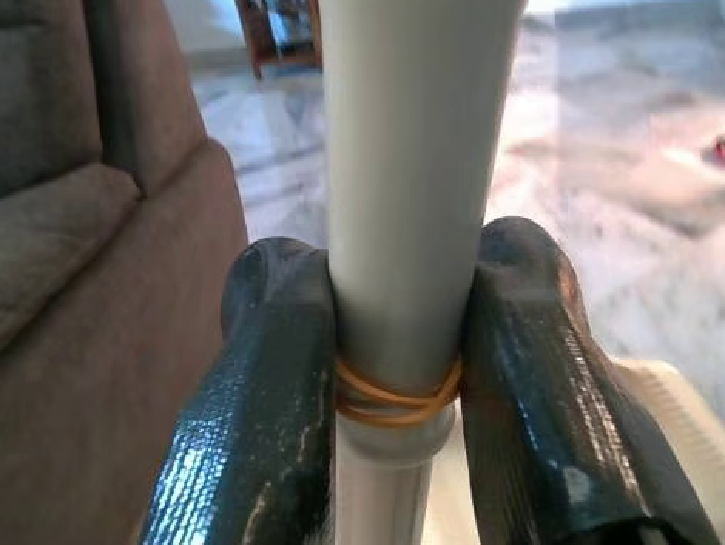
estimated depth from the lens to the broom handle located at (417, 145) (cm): 6.8
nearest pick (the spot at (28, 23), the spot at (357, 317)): spot at (357, 317)
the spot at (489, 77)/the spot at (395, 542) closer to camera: spot at (489, 77)
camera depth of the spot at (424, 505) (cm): 12.4
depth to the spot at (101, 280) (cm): 78.2
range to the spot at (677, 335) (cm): 114.2
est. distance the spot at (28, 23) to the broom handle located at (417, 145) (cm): 85.5
